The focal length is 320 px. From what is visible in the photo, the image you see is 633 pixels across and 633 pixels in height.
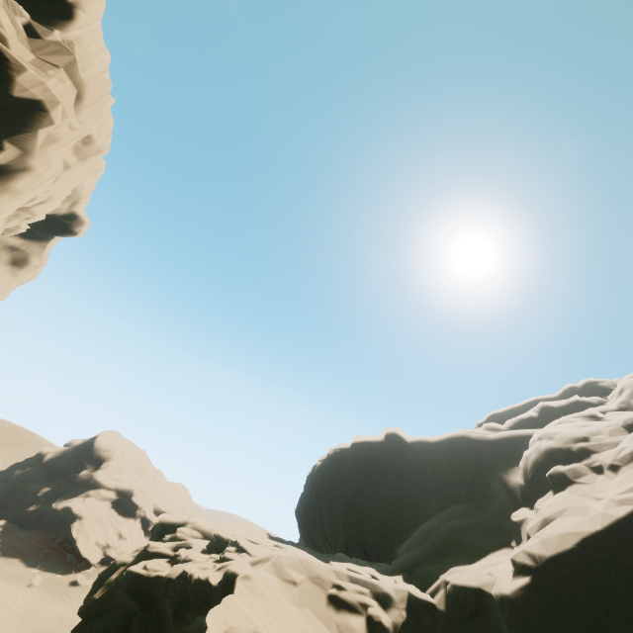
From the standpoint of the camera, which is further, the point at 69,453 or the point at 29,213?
the point at 69,453

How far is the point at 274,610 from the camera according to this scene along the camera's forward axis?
10.4 metres

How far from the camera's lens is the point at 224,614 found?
858 cm

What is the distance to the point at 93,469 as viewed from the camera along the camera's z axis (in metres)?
71.6

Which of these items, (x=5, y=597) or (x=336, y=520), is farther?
(x=5, y=597)

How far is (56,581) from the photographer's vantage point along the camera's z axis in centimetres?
4709

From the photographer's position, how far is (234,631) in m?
8.20

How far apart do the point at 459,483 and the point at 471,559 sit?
1063 cm

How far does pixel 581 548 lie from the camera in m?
12.4

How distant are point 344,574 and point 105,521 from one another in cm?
6617

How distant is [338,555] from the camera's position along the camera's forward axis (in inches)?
918

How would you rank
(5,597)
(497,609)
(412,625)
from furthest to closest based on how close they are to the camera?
(5,597) → (412,625) → (497,609)

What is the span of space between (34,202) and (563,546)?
132 feet

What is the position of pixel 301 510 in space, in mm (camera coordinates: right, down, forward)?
(-1765, 22375, 36438)

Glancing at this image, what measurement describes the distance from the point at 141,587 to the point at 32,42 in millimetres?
30713

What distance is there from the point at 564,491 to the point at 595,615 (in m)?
7.36

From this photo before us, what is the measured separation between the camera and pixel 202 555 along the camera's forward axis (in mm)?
16609

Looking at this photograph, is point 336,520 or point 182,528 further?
point 336,520

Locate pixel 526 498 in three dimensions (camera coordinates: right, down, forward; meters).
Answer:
(13.14, 11.41, 19.78)

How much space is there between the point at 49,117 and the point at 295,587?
94.1 feet

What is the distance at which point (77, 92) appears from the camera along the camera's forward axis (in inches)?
840

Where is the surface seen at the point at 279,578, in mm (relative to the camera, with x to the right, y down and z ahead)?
(-1388, 9790, 11844)

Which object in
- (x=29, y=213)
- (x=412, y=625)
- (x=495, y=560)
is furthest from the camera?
(x=29, y=213)
